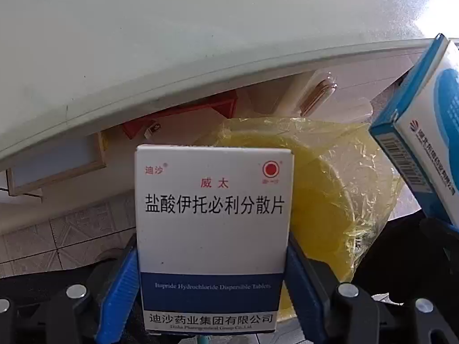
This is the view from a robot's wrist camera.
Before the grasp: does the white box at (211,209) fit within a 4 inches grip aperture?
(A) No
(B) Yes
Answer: B
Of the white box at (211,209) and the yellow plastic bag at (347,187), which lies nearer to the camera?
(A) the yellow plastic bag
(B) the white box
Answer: B
